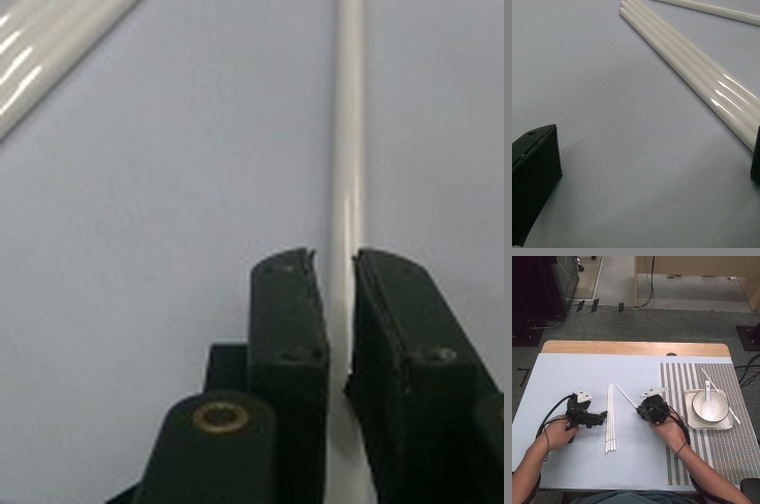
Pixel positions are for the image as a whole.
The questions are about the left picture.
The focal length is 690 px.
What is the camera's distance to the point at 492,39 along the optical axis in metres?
0.14

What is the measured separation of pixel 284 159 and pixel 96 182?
38 millimetres

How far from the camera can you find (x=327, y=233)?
0.13 meters

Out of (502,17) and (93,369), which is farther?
(502,17)

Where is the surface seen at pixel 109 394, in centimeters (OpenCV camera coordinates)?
(-2.5, 2.5, 12.2)

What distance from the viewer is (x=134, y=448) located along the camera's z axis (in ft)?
0.39

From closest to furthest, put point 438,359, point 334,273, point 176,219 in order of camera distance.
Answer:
point 438,359
point 334,273
point 176,219

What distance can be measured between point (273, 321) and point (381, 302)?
0.01 meters

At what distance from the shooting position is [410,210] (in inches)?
5.13

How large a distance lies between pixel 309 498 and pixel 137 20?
0.12m

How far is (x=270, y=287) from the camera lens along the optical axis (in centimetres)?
9.3

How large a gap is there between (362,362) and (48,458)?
0.06 metres

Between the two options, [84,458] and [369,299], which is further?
[84,458]

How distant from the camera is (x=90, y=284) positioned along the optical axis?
0.433 ft

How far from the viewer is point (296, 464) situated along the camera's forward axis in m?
0.07

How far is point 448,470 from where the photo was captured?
0.07m

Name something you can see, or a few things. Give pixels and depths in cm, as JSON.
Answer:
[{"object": "single white stick", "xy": [344, 77], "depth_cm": 14.5}]

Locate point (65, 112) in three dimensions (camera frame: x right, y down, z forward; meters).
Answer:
(-0.040, -0.030, 0.150)
